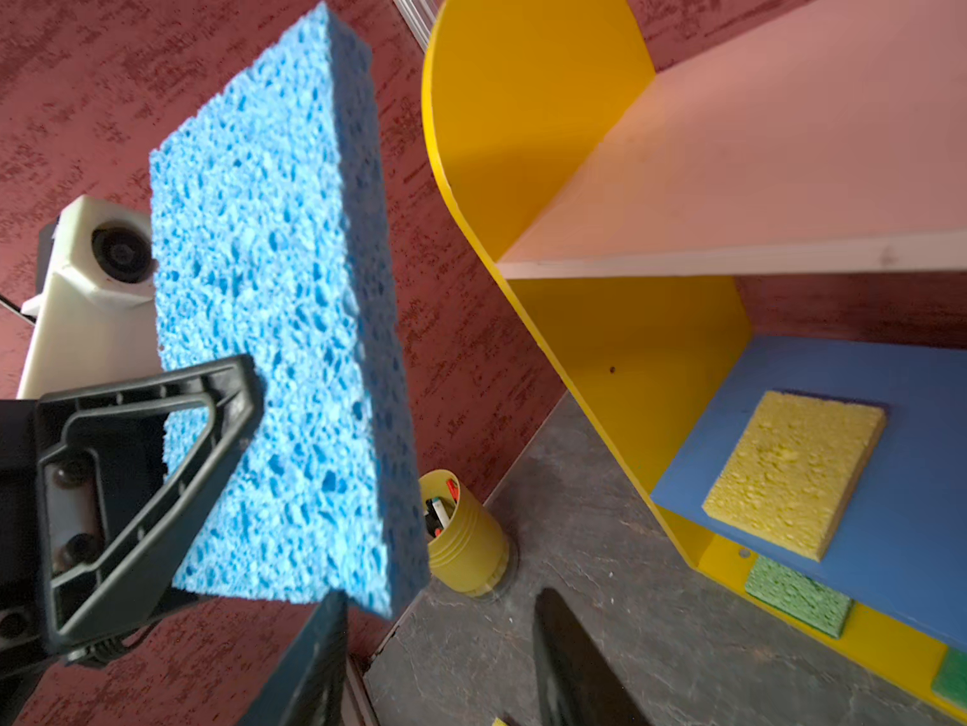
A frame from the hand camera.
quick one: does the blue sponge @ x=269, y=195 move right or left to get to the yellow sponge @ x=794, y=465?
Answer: right
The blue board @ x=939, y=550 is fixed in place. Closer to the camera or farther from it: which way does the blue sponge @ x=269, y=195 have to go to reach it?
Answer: farther
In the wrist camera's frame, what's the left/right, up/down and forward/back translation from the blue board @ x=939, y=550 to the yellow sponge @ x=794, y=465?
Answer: 3.2 cm left / 3.5 cm up / 6.7 cm forward
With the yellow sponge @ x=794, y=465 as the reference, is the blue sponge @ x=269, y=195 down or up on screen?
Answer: up
